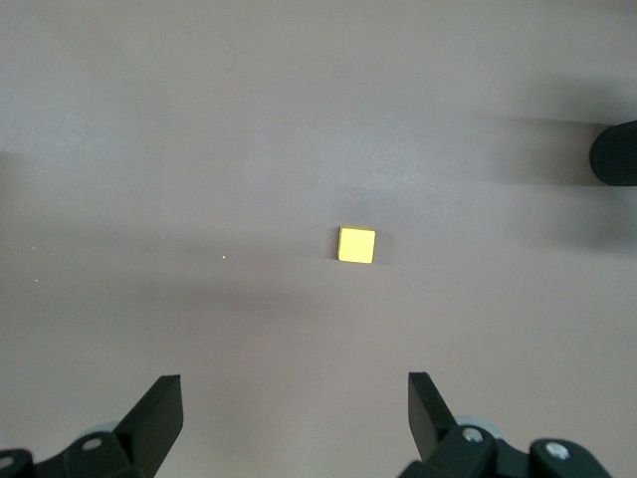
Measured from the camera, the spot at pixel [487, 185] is 61.2 centimeters away.
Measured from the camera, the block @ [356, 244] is 57.6 centimeters away.
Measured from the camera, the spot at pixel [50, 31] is 59.0 centimeters away.
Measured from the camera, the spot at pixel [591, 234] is 61.8 centimeters away.
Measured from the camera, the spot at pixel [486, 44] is 58.9 centimeters away.
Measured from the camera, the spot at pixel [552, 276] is 62.6 centimeters away.
